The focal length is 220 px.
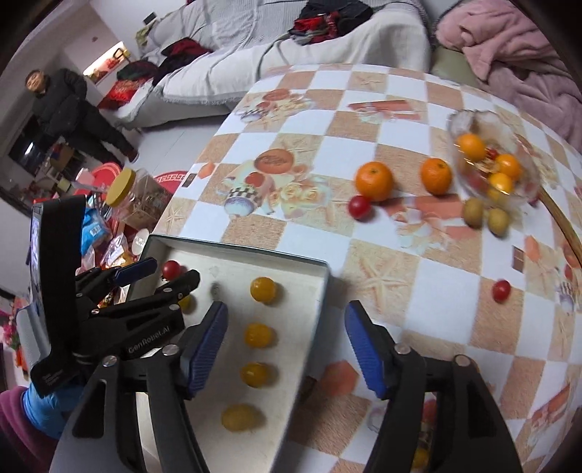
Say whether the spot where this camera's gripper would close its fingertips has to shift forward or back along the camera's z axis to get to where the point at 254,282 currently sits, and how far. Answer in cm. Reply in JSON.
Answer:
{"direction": "forward", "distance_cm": 5.6}

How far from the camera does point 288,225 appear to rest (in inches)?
8.72

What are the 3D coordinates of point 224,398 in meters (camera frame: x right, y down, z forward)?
(-0.056, 0.138, 0.167)

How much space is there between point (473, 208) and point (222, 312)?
219 mm

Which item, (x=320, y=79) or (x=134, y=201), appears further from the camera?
(x=134, y=201)

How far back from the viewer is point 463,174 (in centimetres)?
15.5

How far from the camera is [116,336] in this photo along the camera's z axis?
0.315 feet

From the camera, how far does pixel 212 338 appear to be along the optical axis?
91mm

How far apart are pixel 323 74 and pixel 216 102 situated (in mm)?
877

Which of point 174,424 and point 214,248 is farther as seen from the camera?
point 214,248

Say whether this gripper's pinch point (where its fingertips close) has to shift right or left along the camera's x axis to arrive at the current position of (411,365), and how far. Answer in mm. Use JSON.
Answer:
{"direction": "right", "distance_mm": 45}

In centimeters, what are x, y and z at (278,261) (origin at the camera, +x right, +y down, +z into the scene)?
(-0.6, 1.1, 18.3)

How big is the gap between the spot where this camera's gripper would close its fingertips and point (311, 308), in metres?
0.06

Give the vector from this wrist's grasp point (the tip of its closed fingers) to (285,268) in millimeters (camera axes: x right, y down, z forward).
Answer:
(-1, -19, 64)

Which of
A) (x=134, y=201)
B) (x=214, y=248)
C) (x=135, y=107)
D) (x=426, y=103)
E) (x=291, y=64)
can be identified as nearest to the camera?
(x=214, y=248)

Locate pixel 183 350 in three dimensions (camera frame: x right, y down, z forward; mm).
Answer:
(-40, 40, 75)

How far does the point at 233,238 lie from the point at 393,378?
0.672 feet

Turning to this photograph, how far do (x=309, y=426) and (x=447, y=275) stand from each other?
6.95 inches

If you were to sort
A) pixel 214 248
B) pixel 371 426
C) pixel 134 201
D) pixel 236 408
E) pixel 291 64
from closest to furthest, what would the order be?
pixel 371 426 → pixel 236 408 → pixel 214 248 → pixel 134 201 → pixel 291 64

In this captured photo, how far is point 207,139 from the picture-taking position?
1304 millimetres

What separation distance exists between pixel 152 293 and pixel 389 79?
0.47m

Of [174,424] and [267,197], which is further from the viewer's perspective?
[267,197]

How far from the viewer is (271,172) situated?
256mm

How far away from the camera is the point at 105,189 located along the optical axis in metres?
0.54

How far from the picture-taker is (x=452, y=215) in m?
0.17

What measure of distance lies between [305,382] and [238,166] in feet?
0.85

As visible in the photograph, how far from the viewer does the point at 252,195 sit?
9.86 inches
